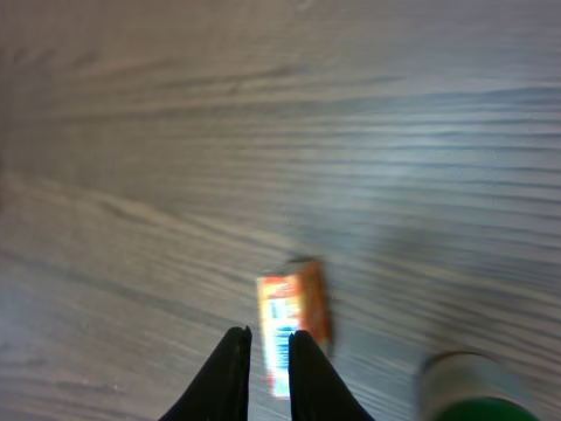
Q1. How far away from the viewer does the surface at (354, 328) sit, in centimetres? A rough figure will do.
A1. roughly 26 centimetres

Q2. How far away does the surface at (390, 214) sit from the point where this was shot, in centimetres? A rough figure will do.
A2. roughly 25 centimetres

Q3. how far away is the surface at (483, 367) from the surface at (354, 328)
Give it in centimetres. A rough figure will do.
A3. roughly 8 centimetres

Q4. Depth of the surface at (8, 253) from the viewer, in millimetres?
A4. roughly 360 millimetres

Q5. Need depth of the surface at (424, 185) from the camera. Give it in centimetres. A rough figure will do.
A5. roughly 25 centimetres

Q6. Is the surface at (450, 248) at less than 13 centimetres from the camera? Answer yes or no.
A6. no

